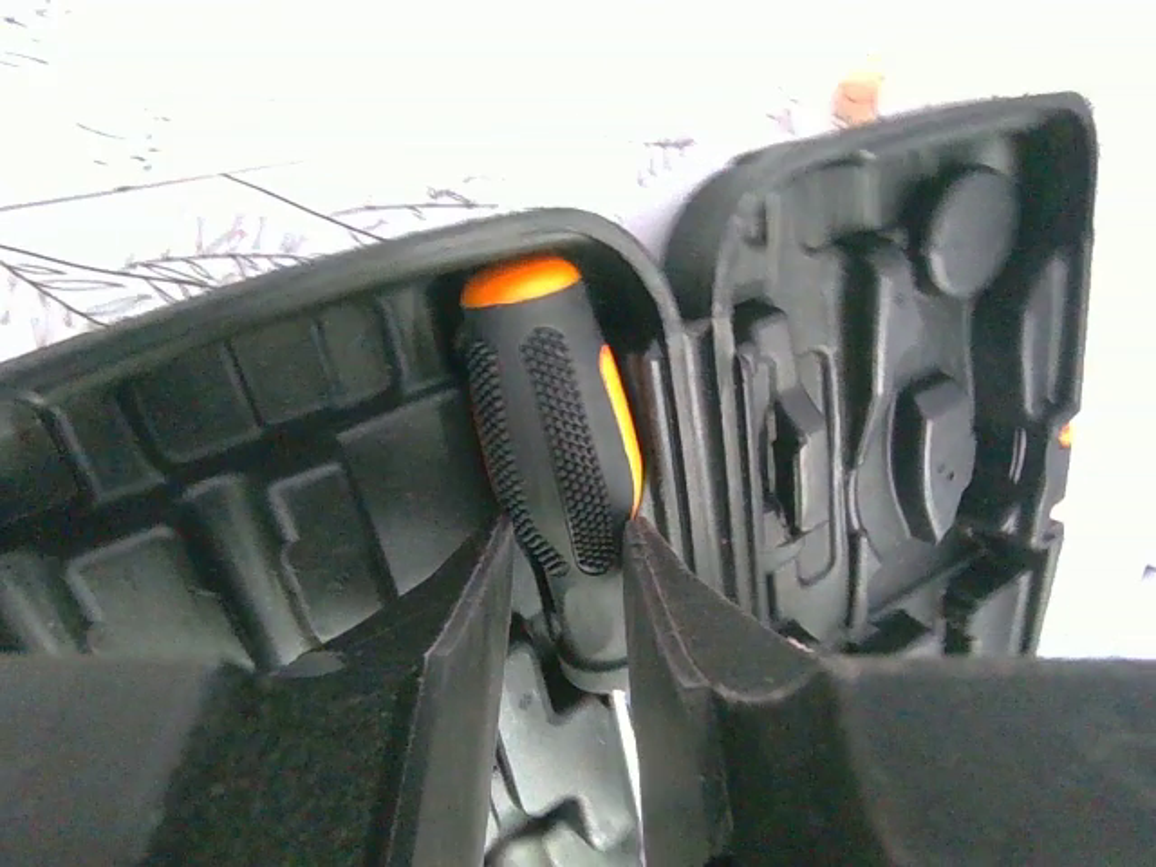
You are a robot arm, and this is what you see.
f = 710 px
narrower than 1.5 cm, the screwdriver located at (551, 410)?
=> no
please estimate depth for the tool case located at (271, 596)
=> 12.2 cm
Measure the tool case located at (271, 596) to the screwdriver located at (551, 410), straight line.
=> 5.9 cm
